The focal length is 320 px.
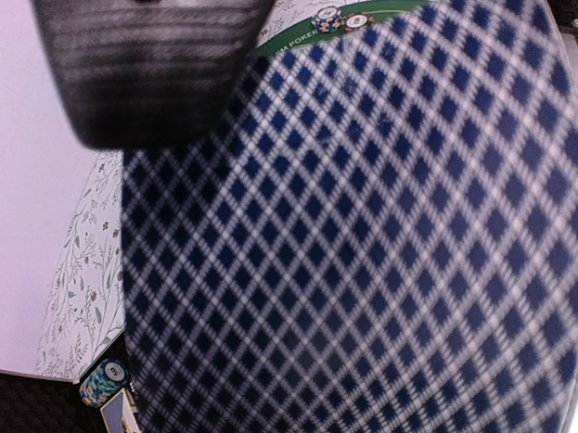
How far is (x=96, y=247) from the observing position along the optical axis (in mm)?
452

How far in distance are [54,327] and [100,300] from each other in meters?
0.17

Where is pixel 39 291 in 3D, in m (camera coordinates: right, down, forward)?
(-0.481, 0.147, 0.467)

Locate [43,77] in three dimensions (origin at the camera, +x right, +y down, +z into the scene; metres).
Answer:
(-0.454, -0.256, 0.422)

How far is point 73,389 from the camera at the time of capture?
12.40 inches

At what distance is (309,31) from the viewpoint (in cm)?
41.2

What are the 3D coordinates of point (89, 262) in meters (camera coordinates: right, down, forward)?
(-0.329, 0.077, 0.447)

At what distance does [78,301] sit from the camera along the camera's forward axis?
0.43 metres

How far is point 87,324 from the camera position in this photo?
403 millimetres

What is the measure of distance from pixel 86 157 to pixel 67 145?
0.05 m

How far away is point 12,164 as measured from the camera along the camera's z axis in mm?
404

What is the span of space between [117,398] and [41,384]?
0.369 ft

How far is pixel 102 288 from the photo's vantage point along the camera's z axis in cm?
41.1

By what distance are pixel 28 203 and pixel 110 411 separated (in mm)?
395

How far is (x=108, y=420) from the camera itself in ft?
0.96

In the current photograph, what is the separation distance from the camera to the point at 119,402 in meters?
0.30

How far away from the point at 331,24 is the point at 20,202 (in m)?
0.60

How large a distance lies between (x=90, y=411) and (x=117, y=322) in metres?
0.13
